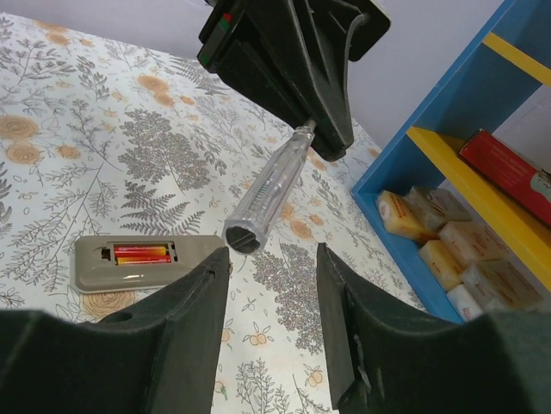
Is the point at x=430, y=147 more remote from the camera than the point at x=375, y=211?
No.

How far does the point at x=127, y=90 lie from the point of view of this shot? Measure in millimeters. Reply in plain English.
474 millimeters.

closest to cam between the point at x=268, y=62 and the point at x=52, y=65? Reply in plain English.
Looks like the point at x=268, y=62.

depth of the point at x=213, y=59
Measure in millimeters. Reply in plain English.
About 178 millimeters.

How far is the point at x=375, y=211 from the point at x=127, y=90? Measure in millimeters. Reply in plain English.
~406 millimeters

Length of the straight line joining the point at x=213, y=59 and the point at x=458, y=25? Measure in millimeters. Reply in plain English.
Around 641 millimeters.

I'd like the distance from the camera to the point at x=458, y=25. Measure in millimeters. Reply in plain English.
It's about 625 millimeters away.

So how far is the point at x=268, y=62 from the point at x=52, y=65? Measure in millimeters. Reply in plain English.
Around 415 millimeters, point to point.

